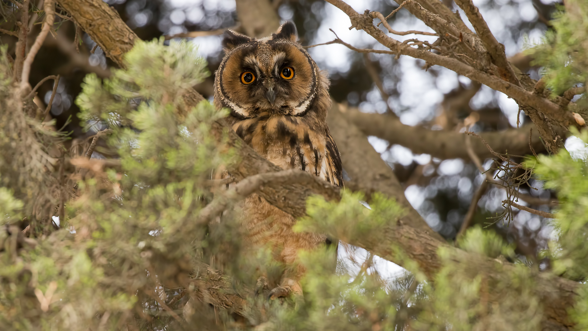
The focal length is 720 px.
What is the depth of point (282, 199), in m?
0.527
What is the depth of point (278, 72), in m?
0.745
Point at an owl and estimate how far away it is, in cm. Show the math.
Position in the image: (277, 132)
Edges: (268, 38), (296, 293)
Apparent span = √((296 − 268)² + (293 − 38)²) = 257 px
Real span ≈ 26.0 cm
Distance from the camera = focal length × real span / apparent span = 720 × 26.0 / 257 = 72.8 cm
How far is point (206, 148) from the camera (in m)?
0.469
